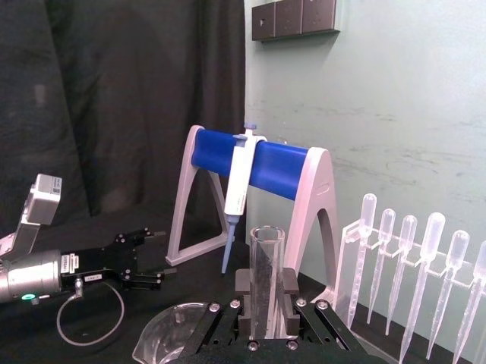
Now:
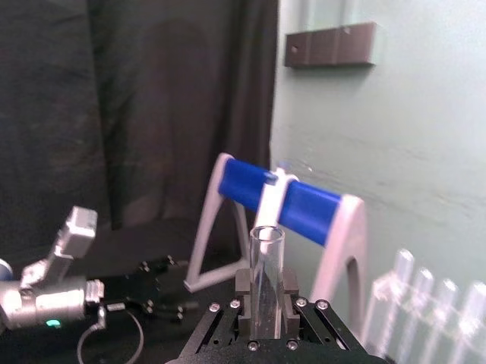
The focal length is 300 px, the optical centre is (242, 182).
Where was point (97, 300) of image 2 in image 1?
[72, 272]
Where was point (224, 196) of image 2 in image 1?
[197, 167]
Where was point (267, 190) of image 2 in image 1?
[237, 153]
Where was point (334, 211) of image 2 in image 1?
[302, 164]
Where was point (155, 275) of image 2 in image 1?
[132, 247]
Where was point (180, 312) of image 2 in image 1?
[158, 278]
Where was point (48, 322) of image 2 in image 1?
[23, 297]
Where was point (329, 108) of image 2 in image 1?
[300, 80]
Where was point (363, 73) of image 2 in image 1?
[329, 41]
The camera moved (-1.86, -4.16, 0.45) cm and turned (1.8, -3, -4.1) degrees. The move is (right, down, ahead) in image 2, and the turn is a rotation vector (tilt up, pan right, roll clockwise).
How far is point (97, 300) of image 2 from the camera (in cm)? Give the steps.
Match in image 1: (72, 272)
Lens distortion: small
With the camera's turn undone = (72, 272) rotated by (-1.8, 3, 4.1) degrees = (85, 268)
Disparity in y = 268 - 300 = -32 px
Pixels from centre = 268 - 182 = 86 px
Depth = (focal length · move down - pixels from centre · move ahead) / disparity = (300 · (-4.16) - 86 · 0.45) / (-32) = (-1248 - 38.7) / (-32) = -1286.7 / (-32) = 40.2 cm
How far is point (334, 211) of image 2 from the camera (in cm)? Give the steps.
Match in image 1: (302, 164)
Lens distortion: small
With the camera's turn undone = (302, 164) rotated by (-1.8, 3, 4.1) degrees = (319, 178)
Disparity in y = 178 - 211 = -33 px
Pixels from centre = 178 - 182 = -4 px
Depth = (focal length · move down - pixels from centre · move ahead) / disparity = (300 · (-4.16) - (-4) · 0.45) / (-33) = (-1248 - (-1.8)) / (-33) = -1246.2 / (-33) = 37.8 cm
